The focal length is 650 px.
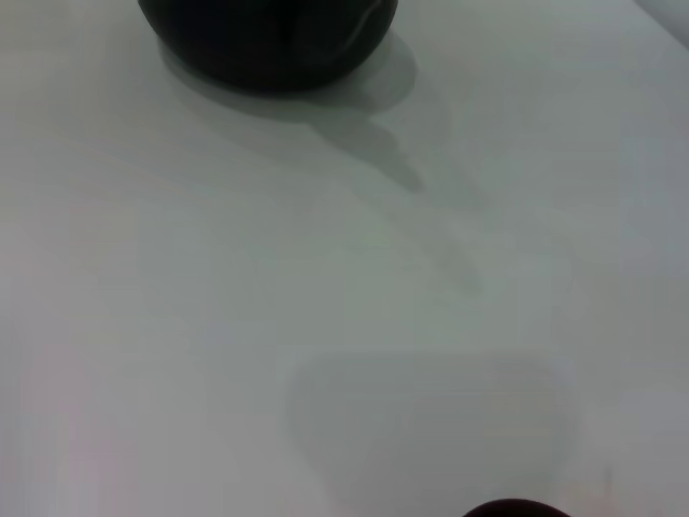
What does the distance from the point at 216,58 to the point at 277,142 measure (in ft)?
0.150

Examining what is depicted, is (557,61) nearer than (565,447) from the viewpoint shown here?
No

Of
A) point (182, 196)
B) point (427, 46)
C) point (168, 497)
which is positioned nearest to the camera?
point (168, 497)

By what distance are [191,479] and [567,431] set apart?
127 millimetres

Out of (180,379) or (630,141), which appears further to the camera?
(630,141)

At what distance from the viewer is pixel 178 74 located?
1.094 ft

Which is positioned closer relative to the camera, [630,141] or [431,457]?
[431,457]

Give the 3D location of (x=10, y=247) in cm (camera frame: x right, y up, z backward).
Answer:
(-12.7, 0.5, -24.5)

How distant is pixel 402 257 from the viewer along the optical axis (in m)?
0.272

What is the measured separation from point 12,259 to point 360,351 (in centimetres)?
13.2

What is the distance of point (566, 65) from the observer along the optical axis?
0.398 m

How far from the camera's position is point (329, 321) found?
24.4 cm

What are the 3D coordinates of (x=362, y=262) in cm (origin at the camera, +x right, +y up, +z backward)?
(0.4, -0.1, -26.7)

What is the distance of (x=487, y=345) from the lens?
0.248 metres

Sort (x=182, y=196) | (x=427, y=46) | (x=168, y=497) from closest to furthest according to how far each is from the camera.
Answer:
(x=168, y=497), (x=182, y=196), (x=427, y=46)

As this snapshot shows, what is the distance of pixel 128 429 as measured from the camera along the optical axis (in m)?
0.205

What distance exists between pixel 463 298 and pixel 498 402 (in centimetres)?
4.6

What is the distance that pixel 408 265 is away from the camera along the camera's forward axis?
26.9 cm

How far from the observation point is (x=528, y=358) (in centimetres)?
24.7

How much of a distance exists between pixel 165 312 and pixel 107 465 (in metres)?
0.058

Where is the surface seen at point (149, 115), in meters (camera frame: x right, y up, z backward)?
(-0.095, 0.068, -0.308)

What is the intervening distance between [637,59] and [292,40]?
0.802 feet

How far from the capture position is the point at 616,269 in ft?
0.939
